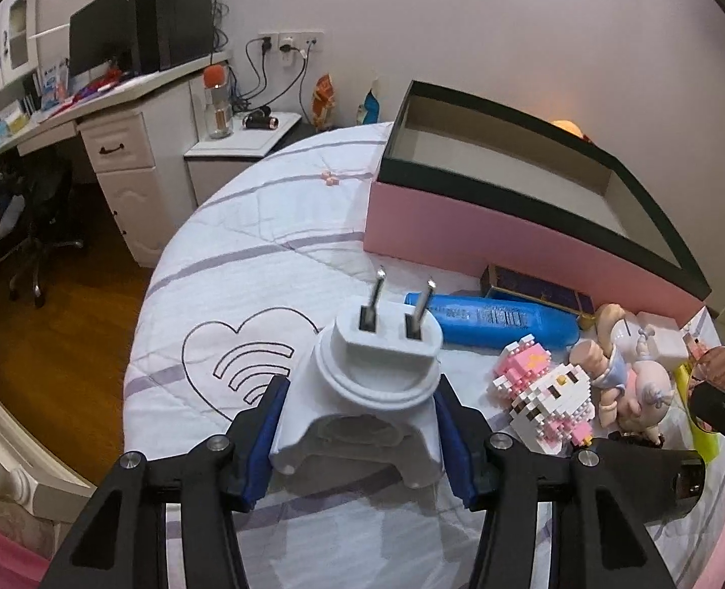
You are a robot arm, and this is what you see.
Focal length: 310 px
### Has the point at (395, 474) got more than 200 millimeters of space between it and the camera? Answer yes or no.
no

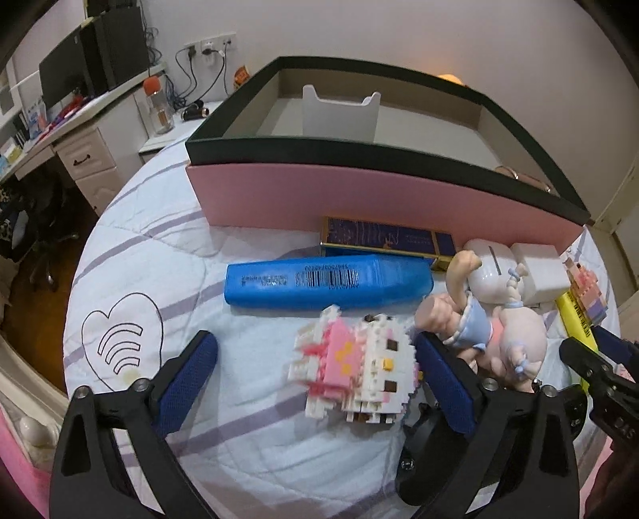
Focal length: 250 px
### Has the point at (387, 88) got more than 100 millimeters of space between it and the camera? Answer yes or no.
yes

